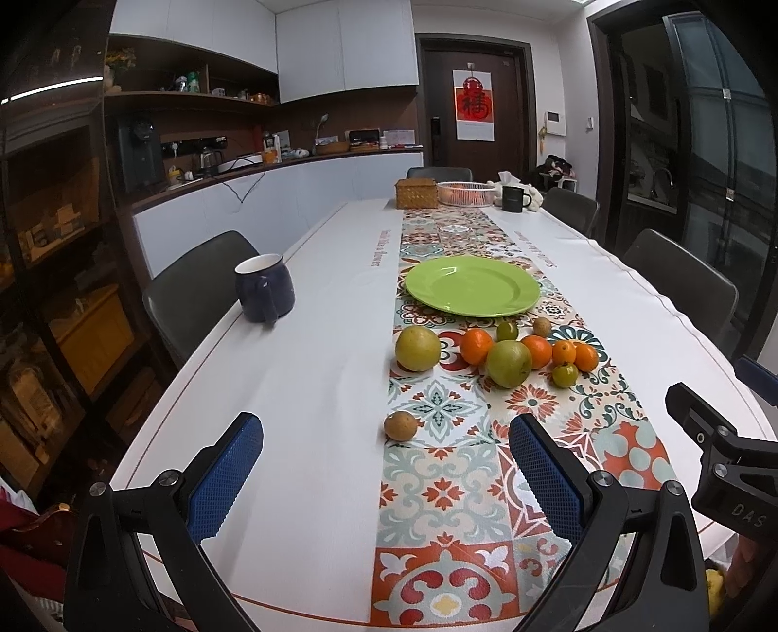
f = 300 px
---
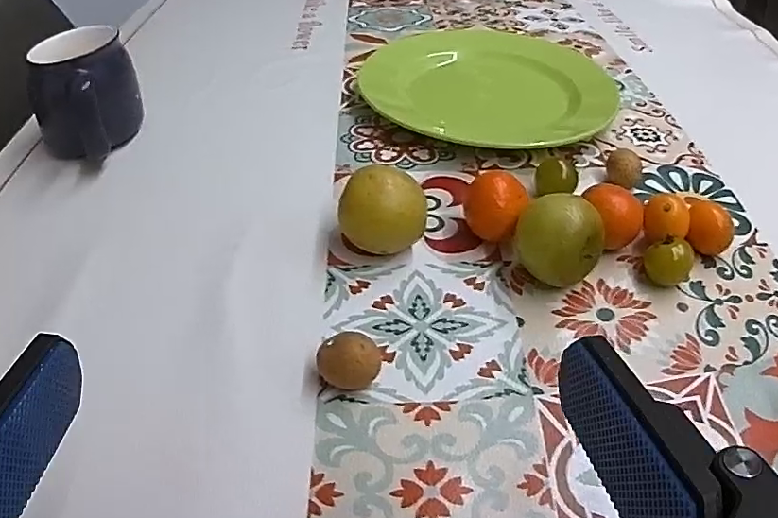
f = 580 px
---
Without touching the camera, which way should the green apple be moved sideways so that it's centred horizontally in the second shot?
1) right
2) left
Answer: 2) left
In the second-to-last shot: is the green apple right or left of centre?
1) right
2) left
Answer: 1) right
